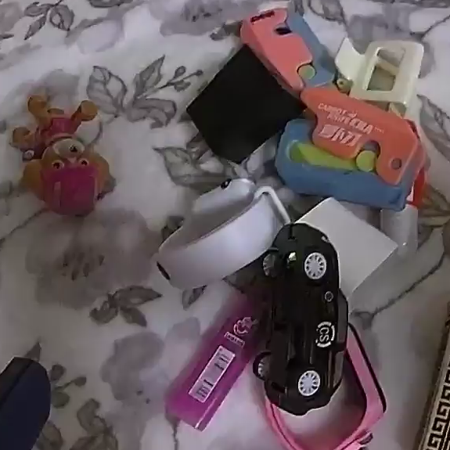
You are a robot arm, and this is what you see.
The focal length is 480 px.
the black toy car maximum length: 7.3 centimetres
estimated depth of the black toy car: 17.5 centimetres
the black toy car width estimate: 3.2 centimetres
